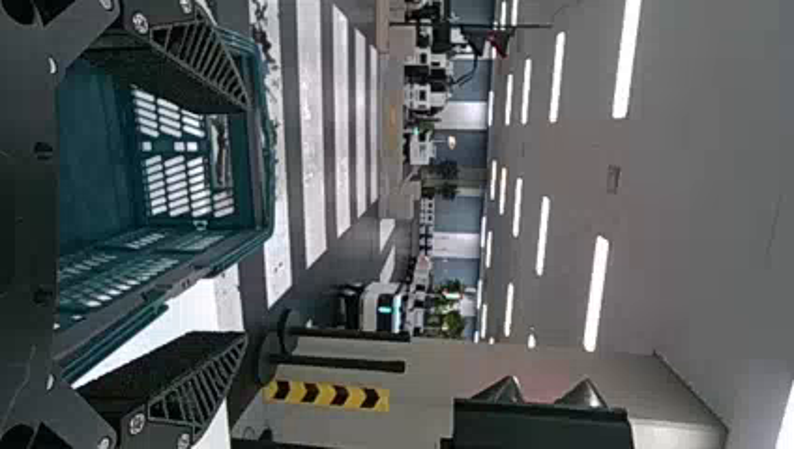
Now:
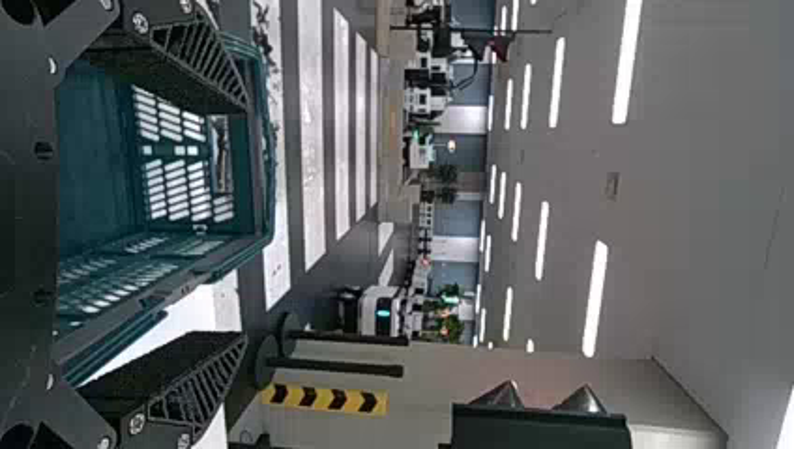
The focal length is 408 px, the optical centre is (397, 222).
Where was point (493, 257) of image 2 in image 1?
[494, 253]
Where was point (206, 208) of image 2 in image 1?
[206, 204]
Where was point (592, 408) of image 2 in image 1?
[593, 403]
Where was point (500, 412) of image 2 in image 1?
[502, 407]
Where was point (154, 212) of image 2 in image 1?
[154, 208]
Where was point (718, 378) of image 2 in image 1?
[719, 372]
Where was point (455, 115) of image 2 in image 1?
[456, 111]
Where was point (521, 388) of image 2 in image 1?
[522, 382]
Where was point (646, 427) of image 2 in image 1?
[647, 421]
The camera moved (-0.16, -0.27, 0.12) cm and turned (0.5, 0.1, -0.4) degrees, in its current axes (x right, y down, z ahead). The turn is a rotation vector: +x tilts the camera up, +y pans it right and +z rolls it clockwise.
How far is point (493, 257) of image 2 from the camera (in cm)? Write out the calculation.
Match in image 1: (494, 253)
Lens distortion: small
Corrected for the turn = (494, 253) rotated by (-0.5, -0.1, 0.4) degrees = (493, 257)
Disparity in x = 493 - 493 = 0 px, too small to triangulate
Depth ≈ 979.8 cm
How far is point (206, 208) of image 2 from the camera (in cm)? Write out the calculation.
Match in image 1: (206, 204)
Lens distortion: small
Corrected for the turn = (206, 204) rotated by (-0.5, -0.1, 0.4) degrees = (205, 206)
Disparity in y = 206 - 208 = -2 px, too small to triangulate
Depth ≈ 44.0 cm
